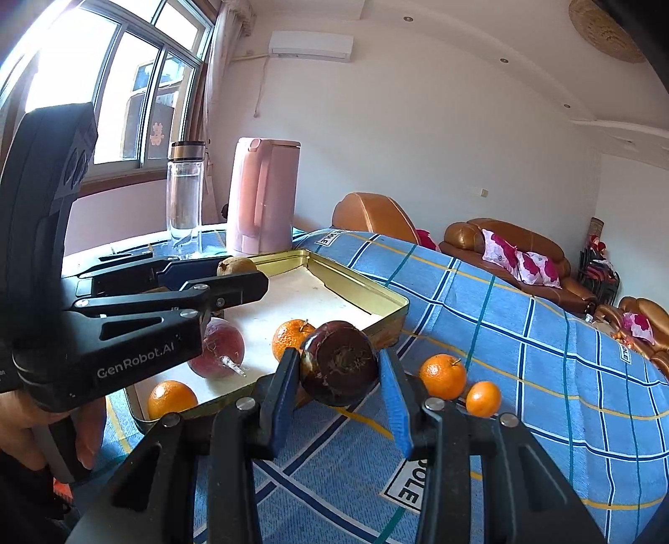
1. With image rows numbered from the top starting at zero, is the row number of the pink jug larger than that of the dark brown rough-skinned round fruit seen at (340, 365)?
no
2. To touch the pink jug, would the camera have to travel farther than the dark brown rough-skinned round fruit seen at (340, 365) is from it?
yes
